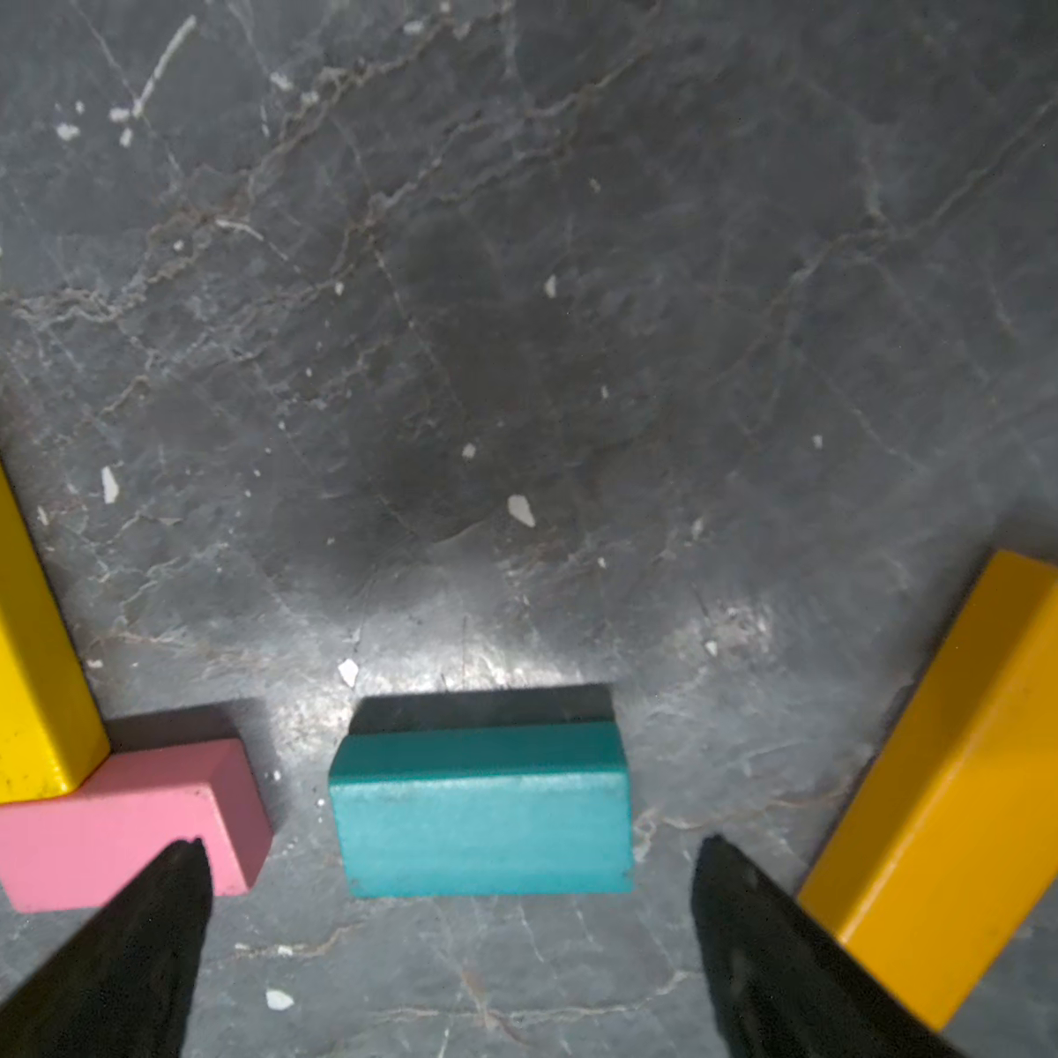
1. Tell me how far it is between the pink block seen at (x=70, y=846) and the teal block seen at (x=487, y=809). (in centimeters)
about 9 centimeters
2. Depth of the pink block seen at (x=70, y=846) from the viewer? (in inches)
about 5 inches
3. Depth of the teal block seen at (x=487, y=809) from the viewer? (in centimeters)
about 12 centimeters
